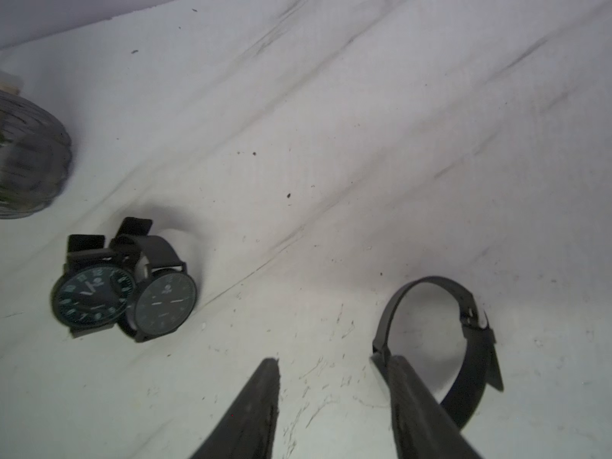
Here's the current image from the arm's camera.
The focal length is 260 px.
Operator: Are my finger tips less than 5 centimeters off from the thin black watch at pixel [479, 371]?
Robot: No.
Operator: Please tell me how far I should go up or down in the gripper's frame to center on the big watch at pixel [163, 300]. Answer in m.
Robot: 0.027 meters down.
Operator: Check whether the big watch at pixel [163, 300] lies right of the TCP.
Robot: No.
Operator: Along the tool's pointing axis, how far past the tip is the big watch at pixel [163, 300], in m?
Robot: Roughly 0.064 meters.
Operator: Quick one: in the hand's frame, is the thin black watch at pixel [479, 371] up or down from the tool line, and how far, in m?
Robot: 0.037 meters down.
